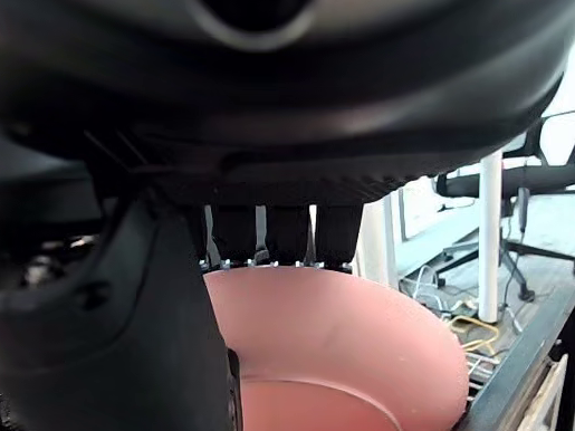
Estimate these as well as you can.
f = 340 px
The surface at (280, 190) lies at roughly 77mm from the camera.
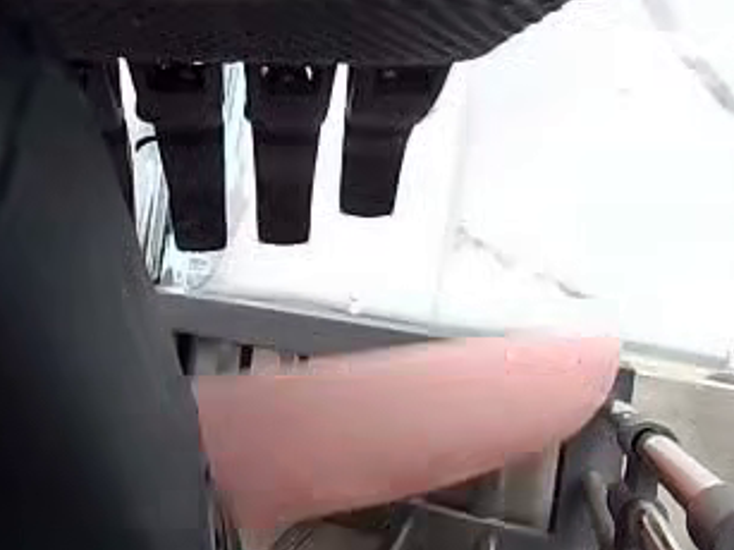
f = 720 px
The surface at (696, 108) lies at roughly 480mm from the camera.
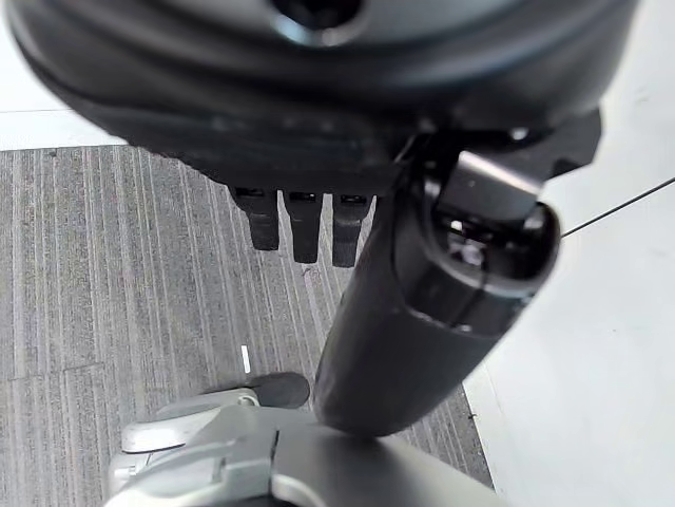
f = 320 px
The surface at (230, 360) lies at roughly 601mm from the camera.
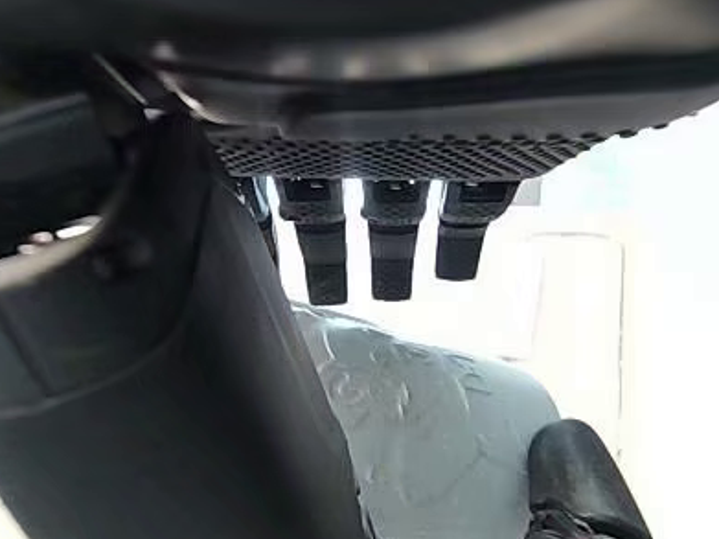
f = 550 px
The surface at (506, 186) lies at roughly 107mm from the camera.
